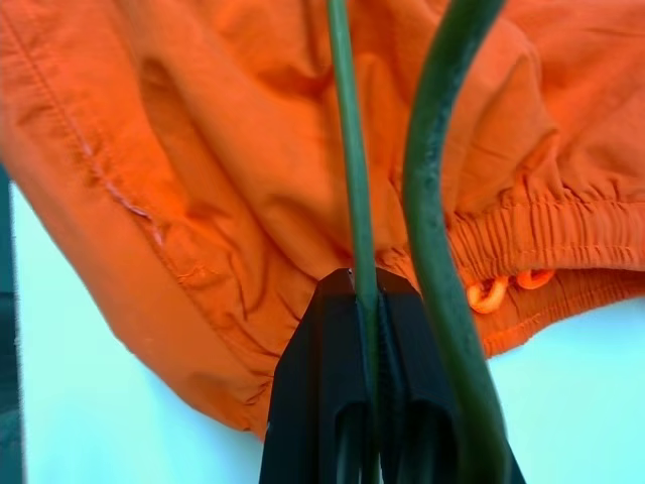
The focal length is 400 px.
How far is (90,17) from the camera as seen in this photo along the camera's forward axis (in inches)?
5.06

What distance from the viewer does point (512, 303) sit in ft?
0.45

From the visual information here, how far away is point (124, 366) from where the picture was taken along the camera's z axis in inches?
5.39

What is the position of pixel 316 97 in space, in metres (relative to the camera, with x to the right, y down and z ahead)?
(0.000, -0.044, 0.119)

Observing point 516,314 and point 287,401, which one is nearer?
point 287,401

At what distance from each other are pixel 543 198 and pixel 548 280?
32 mm

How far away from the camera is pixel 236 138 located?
0.366ft

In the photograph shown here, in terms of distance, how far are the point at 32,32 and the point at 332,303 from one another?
133 millimetres

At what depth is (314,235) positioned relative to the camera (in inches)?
4.35

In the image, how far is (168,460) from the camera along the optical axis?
0.14 m

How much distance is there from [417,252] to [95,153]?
107mm

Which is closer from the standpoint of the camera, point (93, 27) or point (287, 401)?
point (287, 401)

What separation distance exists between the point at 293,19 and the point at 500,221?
88mm

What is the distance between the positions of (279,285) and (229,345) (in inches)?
0.91

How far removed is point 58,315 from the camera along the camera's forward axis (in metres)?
0.13

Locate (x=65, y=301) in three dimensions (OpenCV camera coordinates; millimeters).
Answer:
(-85, 20, 131)

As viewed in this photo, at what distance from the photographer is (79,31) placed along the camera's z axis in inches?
5.03

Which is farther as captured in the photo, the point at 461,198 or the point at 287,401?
the point at 461,198

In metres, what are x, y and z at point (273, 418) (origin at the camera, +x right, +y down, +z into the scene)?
(-0.007, 0.026, 0.059)

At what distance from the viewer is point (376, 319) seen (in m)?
0.07

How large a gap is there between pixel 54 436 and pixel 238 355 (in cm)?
7.1
